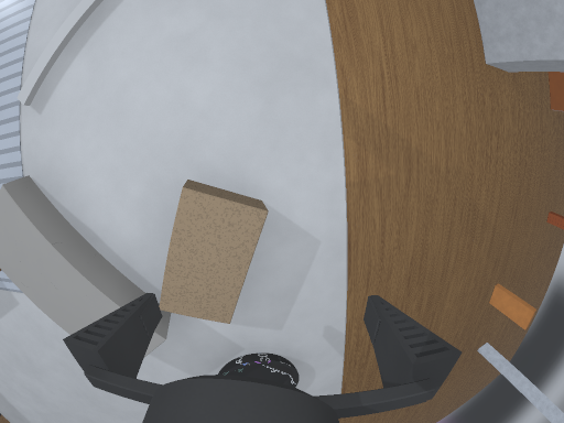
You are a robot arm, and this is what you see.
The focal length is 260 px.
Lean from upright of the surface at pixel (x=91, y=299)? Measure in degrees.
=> 90°
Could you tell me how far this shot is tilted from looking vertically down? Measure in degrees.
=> 22°
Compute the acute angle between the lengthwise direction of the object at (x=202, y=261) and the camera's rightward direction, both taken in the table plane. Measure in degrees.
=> 70°
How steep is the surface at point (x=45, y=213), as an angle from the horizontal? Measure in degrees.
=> 90°
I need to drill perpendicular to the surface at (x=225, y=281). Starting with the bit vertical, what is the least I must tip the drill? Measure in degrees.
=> 0°
